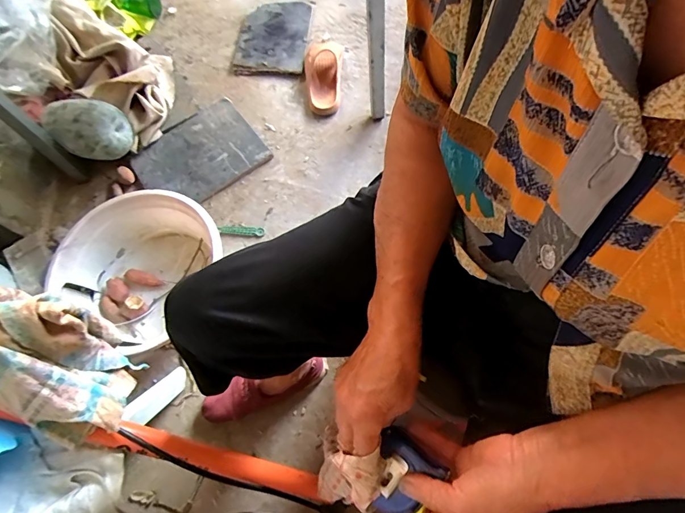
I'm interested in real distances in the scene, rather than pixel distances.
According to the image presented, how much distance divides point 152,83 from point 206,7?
1.291 ft

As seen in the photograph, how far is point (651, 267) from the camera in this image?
19.6 centimetres

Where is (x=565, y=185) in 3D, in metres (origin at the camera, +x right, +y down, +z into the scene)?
(0.120, -0.038, 0.209)

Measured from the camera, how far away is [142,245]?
0.89 meters

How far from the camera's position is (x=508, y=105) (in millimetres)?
233

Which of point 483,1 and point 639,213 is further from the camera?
point 483,1

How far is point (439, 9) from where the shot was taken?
0.25m

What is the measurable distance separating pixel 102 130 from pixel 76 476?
2.301ft

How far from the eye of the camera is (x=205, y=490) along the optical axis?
2.238ft

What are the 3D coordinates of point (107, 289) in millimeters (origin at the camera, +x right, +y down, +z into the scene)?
(-507, 72, 839)

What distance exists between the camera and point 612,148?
182 mm

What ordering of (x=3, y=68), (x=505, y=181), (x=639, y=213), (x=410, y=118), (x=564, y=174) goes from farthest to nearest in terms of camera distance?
(x=3, y=68) > (x=410, y=118) > (x=505, y=181) > (x=564, y=174) > (x=639, y=213)

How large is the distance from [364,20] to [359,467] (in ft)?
3.96

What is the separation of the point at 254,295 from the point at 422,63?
0.24 m

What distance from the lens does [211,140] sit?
98.2cm

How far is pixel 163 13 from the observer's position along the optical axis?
1.22m

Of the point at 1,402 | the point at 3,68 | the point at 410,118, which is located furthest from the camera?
the point at 3,68

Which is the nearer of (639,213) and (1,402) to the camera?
(639,213)

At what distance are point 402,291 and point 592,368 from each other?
0.495ft

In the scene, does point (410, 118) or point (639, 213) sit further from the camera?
point (410, 118)

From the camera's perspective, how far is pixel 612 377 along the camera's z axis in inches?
11.24

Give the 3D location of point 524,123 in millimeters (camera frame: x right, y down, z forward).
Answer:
(101, -74, 216)

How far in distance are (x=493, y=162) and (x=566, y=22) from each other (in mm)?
109
